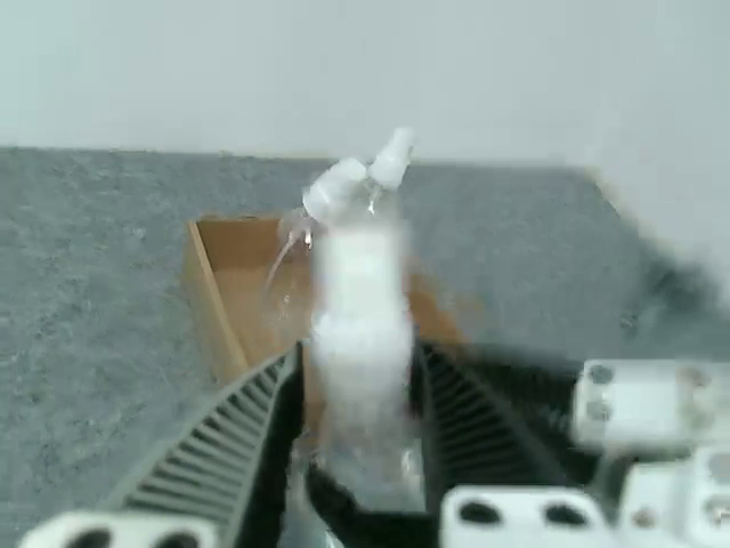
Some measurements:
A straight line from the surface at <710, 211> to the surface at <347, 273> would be 25 in long.
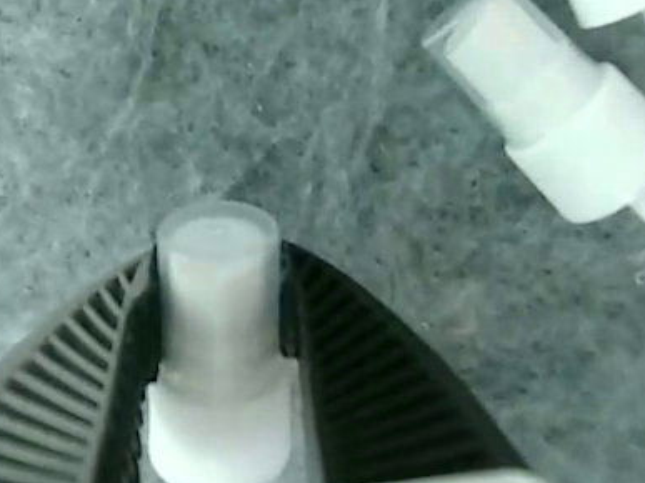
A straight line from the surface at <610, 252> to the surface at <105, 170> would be 4 in long.
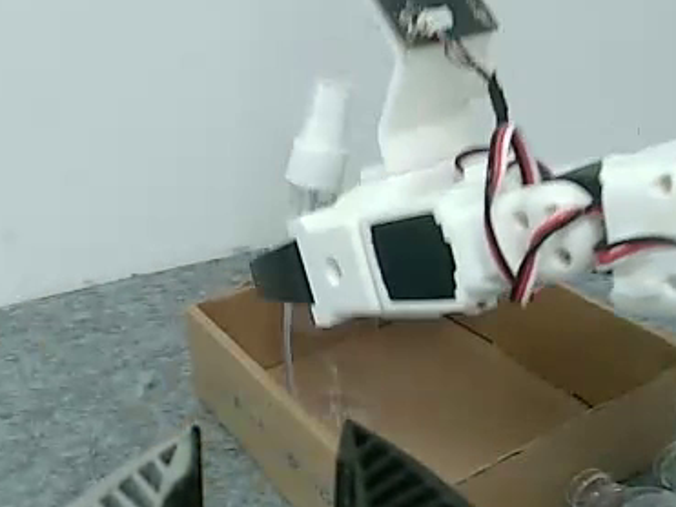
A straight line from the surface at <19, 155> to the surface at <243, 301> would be 6 in long.
